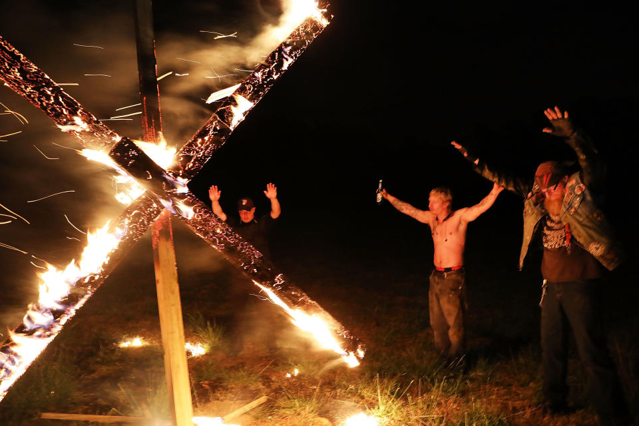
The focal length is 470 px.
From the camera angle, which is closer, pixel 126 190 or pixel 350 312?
pixel 126 190

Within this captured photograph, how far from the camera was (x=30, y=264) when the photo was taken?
24.1 feet

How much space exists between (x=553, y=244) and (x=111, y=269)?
320cm

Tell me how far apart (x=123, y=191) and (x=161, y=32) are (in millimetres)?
898

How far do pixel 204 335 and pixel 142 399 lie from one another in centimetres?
155

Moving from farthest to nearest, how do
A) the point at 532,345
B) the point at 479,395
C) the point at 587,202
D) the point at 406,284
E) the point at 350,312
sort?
the point at 406,284 > the point at 350,312 > the point at 532,345 > the point at 479,395 > the point at 587,202

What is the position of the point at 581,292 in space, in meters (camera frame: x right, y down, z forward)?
(1.97, 0.60, 3.54)

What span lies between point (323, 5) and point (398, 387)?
3.32 m

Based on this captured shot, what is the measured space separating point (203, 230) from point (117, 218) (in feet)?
1.36

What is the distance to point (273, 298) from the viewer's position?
255cm

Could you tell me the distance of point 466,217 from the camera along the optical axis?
187 inches

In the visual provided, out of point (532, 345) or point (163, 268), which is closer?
point (163, 268)

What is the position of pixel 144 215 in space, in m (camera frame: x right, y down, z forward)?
(-0.88, 0.01, 2.36)

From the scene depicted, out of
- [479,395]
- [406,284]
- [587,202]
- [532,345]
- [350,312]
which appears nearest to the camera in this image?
[587,202]

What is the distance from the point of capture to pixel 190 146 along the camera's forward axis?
97.3 inches

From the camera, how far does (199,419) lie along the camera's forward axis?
3.67m

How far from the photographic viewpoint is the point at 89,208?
510 centimetres

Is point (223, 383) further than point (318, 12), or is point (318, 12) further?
point (223, 383)

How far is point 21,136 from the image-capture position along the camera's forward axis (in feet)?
10.4

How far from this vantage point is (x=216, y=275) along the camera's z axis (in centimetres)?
1084

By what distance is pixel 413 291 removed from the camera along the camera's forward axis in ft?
30.8

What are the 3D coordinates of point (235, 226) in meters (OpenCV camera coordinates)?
(-1.01, 0.16, 5.68)

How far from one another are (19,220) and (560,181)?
19.3 feet
